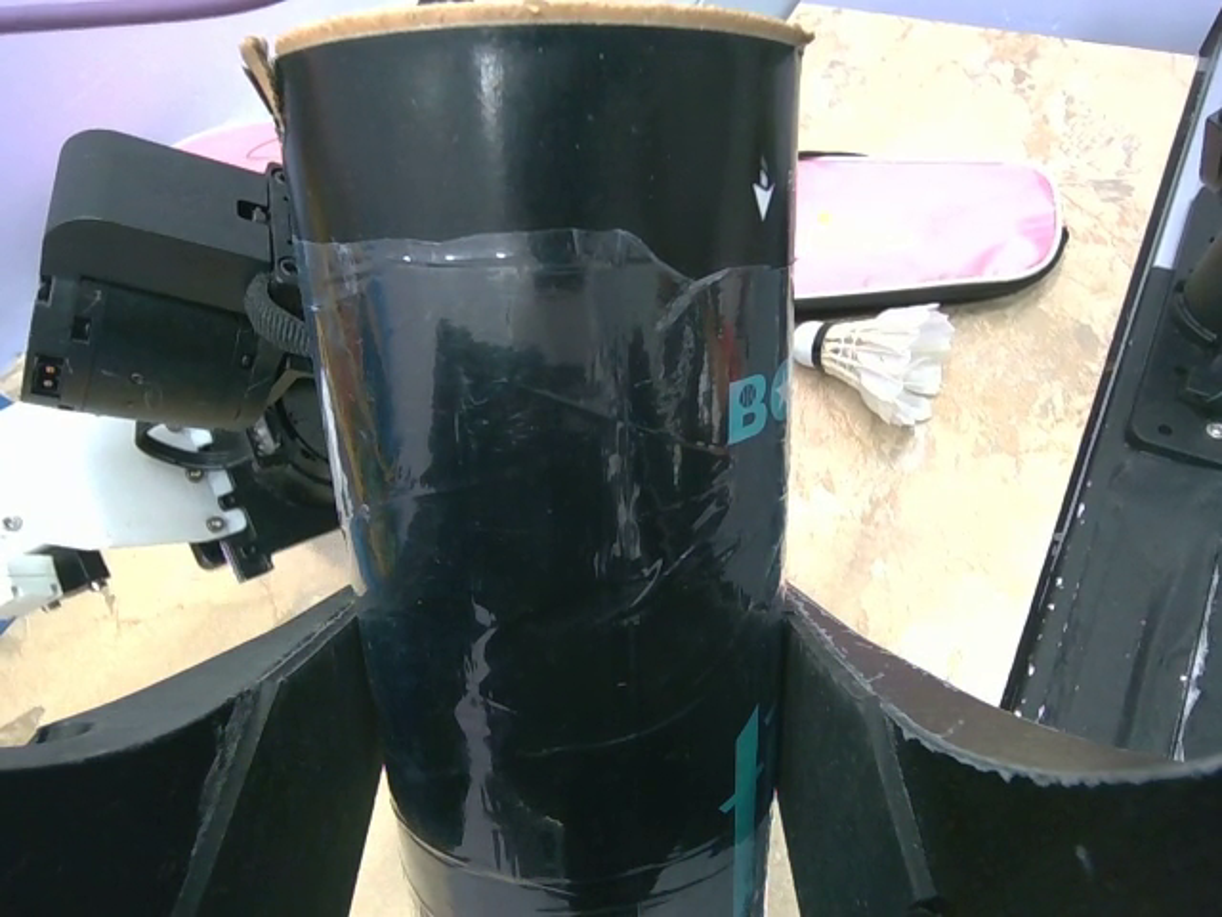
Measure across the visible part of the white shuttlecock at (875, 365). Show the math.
Real size ≈ 5.3 cm
Edge pixels: (870, 318), (881, 415)
Size in the image = sqrt((881 - 870)^2 + (415 - 318)^2) = 98 px
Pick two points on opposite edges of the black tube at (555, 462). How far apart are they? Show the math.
Real size ≈ 5.8 cm
Edge pixels: (333, 462), (785, 462)
Size in the image = 785 - 333 = 452 px
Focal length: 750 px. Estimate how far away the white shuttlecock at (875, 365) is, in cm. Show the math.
Depth = focal length * real size / size in the image = 750 * 5.3 / 98 = 40.6 cm
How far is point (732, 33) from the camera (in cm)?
7.5
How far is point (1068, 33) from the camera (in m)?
0.571
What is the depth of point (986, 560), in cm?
37.2
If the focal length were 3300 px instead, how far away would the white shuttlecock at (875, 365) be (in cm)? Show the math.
Depth = focal length * real size / size in the image = 3300 * 5.3 / 98 = 178.5 cm
